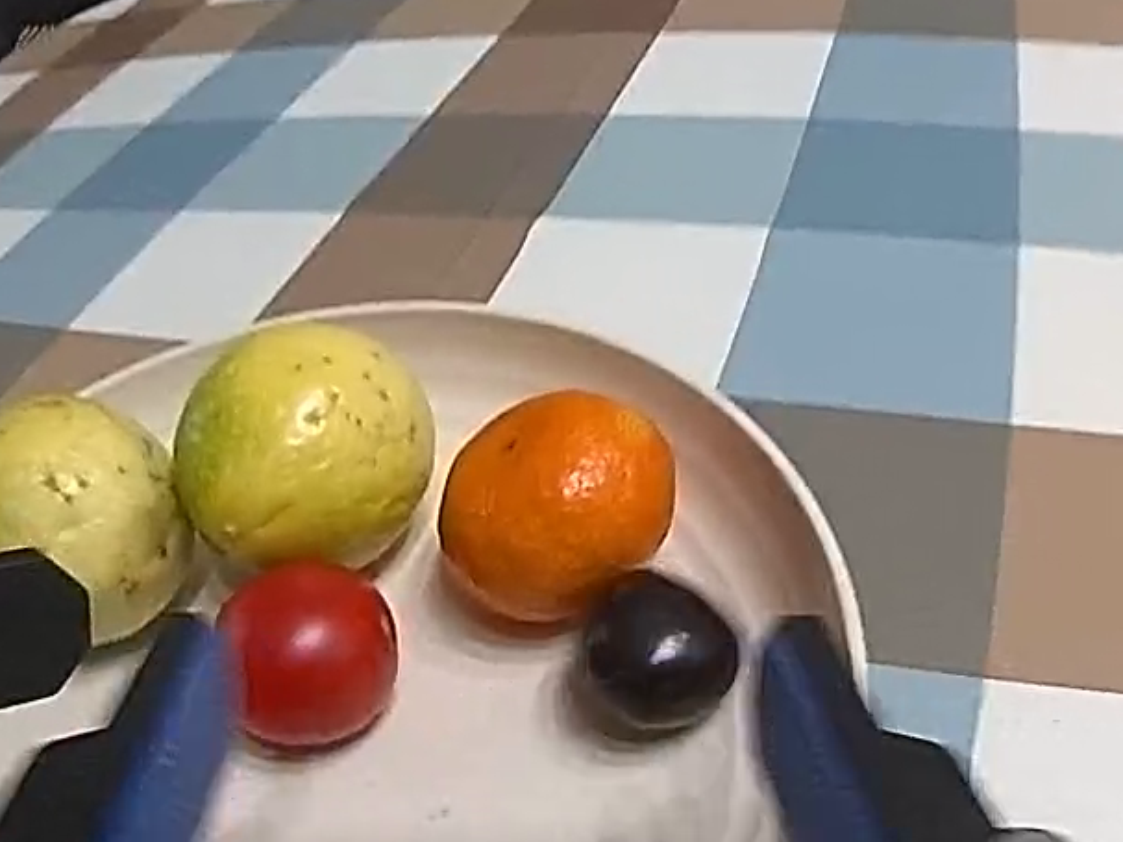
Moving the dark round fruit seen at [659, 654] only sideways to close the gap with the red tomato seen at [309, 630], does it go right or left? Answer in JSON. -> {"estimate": "left"}
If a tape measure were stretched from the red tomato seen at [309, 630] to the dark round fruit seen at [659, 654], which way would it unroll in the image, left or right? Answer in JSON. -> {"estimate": "right"}
